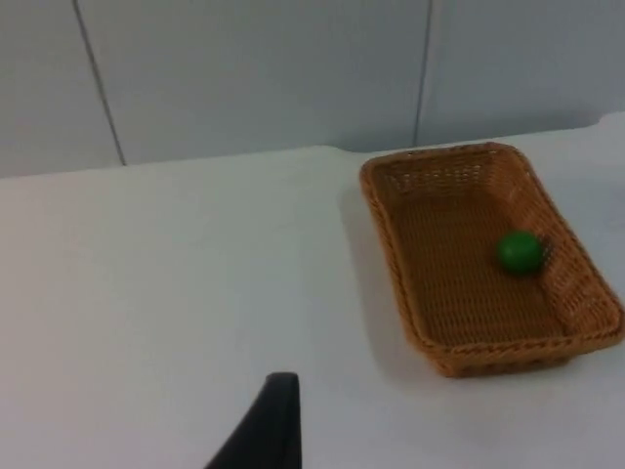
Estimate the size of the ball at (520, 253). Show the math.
Physical span ≈ 4.5 cm
Edge pixels: (520, 231), (520, 274)
Span in pixels = 274 − 231 = 43 px
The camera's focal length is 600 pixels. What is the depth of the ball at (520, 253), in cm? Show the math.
Distance from the camera = focal length × physical span ÷ span in pixels = 600 × 4.5 ÷ 43 = 62.8 cm
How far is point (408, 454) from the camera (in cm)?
49.9
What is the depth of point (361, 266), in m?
0.667
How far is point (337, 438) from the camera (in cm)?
51.0
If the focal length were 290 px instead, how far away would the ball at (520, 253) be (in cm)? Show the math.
Distance from the camera = focal length × physical span ÷ span in pixels = 290 × 4.5 ÷ 43 = 30.3 cm
